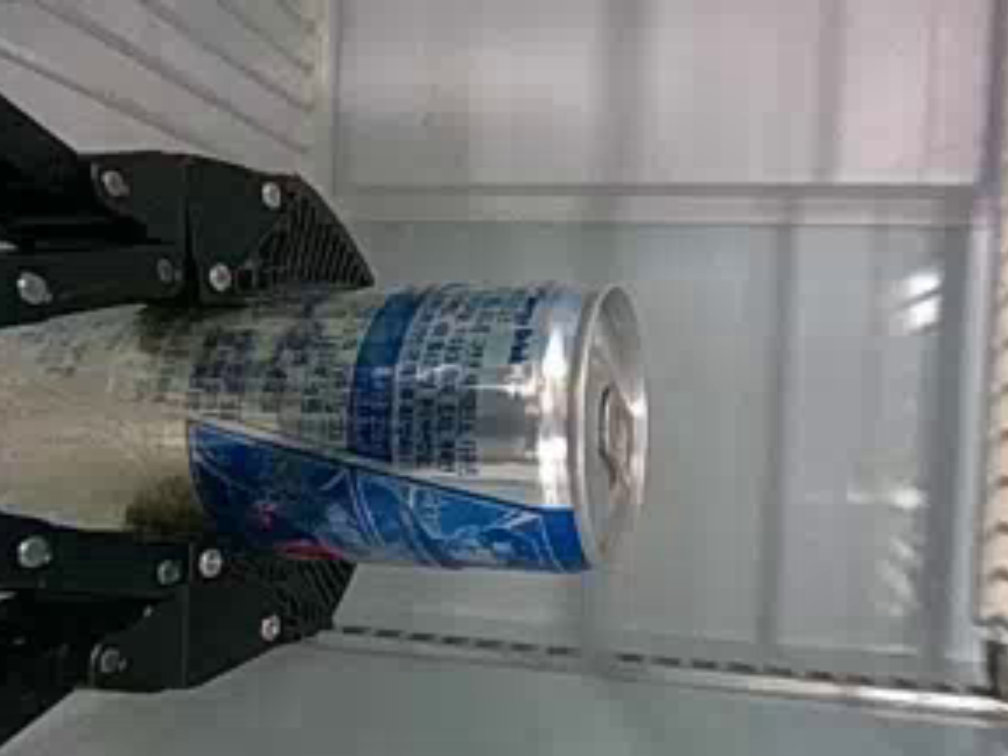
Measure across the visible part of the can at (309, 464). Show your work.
Actual size ≈ 4.8 cm
Opposite edges: (309, 295), (309, 558)
Size in pixels = 558 - 295 = 263 px
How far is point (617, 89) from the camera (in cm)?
30.6
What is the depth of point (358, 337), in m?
0.131
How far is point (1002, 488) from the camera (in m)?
0.276
